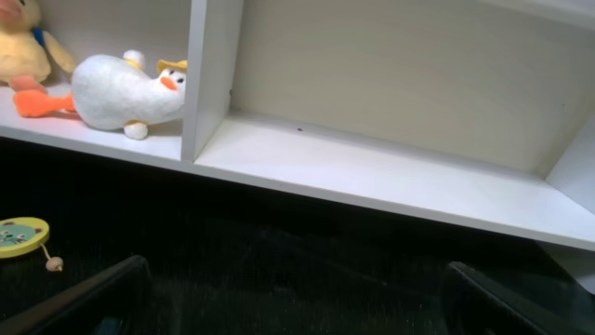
Question: Tell me whether the white duck is left or right of the end effector.
(A) left
(B) right
Answer: A

Question: Approach-axis distance from fingertips to the white duck, please.
(A) 35 in
(B) 8 in
(C) 72 in
(D) 17 in
Answer: B

